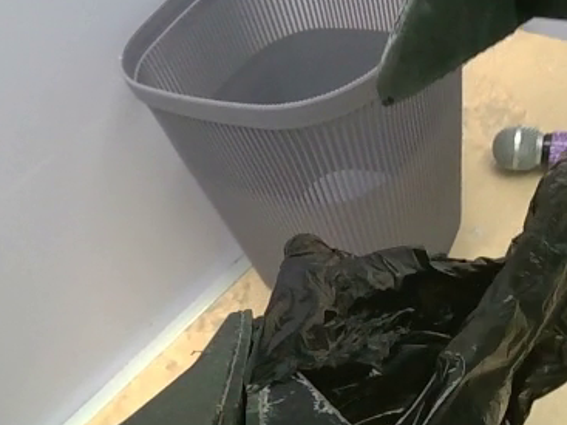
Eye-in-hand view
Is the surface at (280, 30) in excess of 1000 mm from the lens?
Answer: Nope
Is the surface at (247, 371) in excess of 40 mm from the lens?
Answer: Yep
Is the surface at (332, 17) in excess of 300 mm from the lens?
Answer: Yep
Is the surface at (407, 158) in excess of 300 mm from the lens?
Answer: Yep
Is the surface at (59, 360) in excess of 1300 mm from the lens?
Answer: Nope
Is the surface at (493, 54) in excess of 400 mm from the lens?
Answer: Yep
